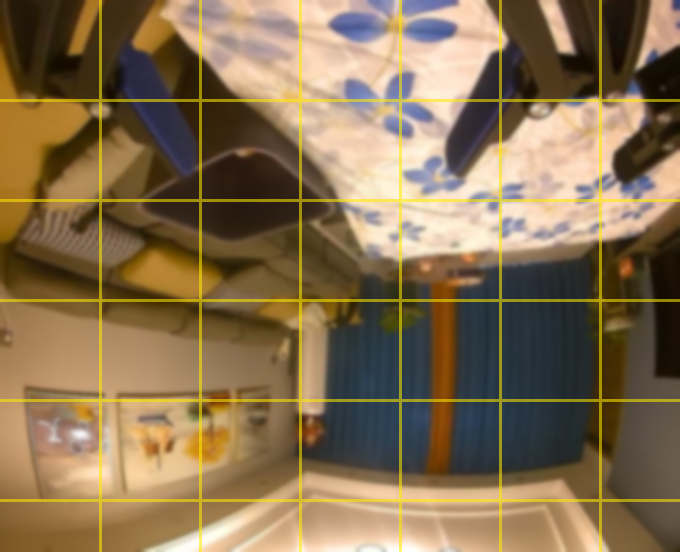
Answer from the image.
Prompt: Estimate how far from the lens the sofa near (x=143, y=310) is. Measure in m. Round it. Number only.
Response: 1.6

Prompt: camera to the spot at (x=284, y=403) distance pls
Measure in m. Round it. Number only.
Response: 3.4

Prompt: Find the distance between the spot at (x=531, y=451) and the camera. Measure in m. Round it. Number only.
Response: 2.5

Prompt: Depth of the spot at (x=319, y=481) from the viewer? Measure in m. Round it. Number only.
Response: 2.9

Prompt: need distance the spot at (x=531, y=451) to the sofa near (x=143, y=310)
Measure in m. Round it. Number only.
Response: 3.9

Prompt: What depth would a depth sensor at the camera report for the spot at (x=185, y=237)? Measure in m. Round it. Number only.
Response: 1.4

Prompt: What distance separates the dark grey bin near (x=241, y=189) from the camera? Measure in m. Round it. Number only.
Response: 0.5

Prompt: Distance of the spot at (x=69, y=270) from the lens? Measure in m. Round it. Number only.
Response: 1.1

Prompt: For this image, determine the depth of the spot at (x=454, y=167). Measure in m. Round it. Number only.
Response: 0.1

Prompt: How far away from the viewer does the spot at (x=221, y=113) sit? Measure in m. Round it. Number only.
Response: 0.3

